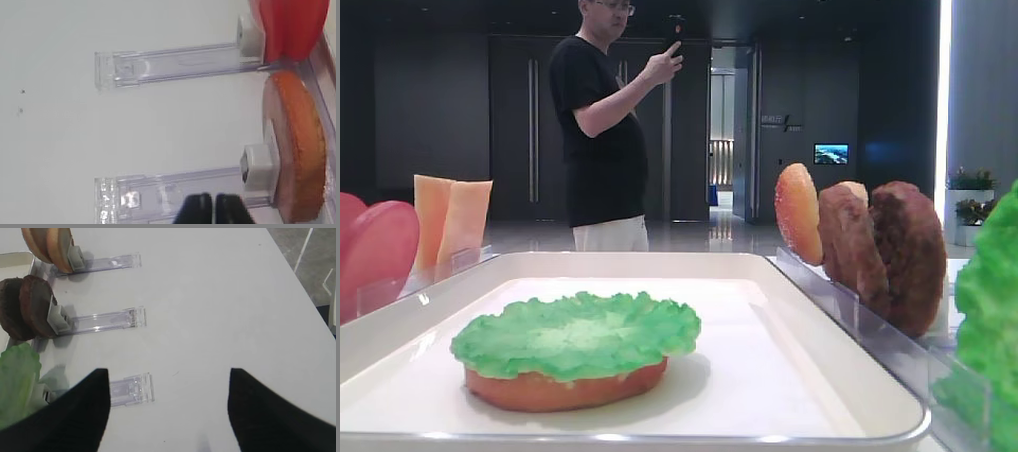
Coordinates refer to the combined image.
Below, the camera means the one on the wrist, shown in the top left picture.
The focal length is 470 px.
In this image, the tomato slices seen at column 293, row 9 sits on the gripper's right.
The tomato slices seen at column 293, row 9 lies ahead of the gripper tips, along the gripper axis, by 0.278m.
